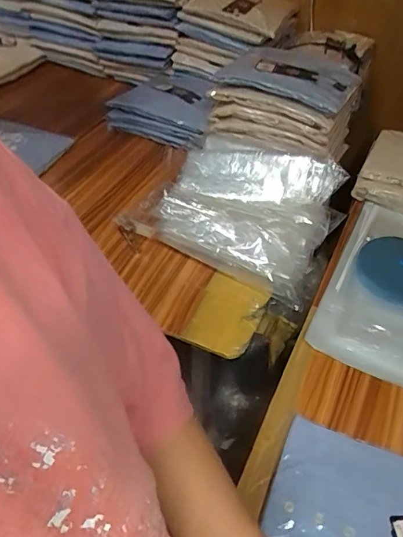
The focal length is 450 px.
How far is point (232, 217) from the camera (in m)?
0.727
